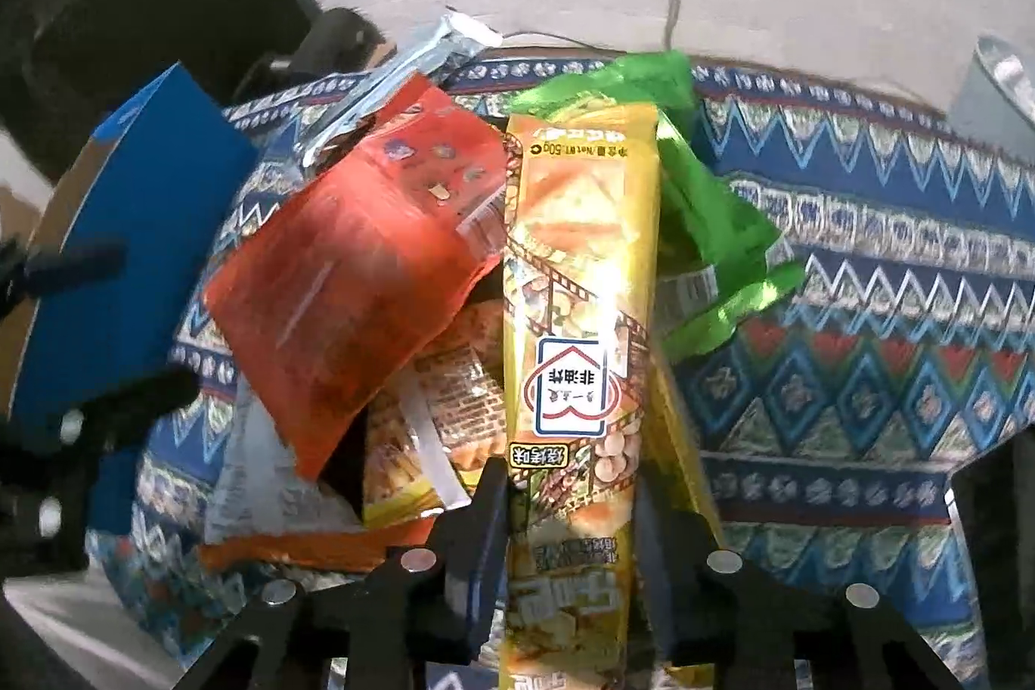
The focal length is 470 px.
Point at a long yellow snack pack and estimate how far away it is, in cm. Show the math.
Location: (580, 256)
Endpoints: (507, 433), (640, 437)
Span in the image = √((640 - 507)² + (437 - 433)²) = 133 px
Actual span ≈ 3.2 cm
Distance from the camera = focal length × actual span / span in the image = 470 × 3.2 / 133 = 11.3 cm
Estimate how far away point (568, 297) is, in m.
0.11
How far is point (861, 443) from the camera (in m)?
0.17
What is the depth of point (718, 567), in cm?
7.5
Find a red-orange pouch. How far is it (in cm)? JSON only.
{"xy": [361, 269], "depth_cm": 13.3}
